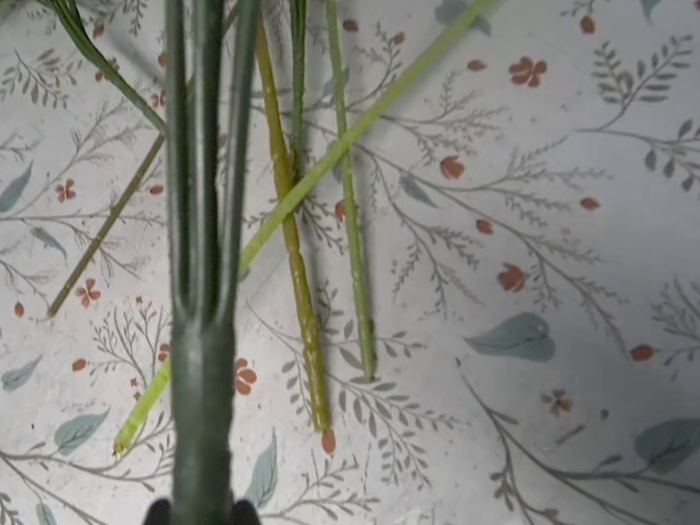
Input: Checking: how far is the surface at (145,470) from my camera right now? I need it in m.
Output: 0.248 m
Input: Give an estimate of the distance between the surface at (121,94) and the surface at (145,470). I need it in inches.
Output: 7.9 in
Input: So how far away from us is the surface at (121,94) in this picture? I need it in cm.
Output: 30.6 cm
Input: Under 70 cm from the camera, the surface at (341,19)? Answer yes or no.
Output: yes
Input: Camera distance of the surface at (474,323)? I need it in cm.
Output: 26.6 cm
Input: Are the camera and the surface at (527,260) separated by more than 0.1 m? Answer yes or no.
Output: yes
